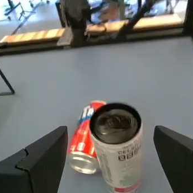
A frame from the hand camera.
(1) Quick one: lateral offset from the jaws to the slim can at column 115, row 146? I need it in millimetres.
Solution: 10 mm right
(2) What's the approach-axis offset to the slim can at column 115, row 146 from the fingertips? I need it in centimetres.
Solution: 4.9 cm
